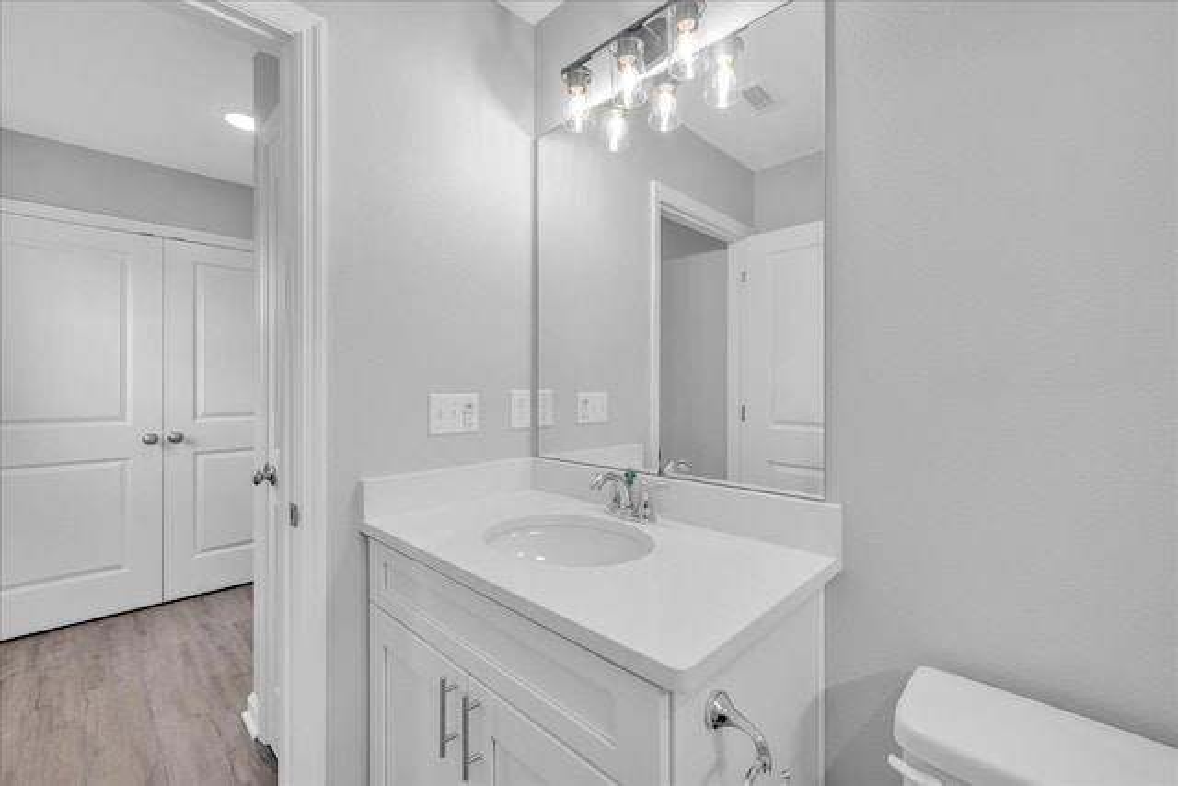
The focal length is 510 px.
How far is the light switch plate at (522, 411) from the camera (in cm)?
165.9
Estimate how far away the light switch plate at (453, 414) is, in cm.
146.4
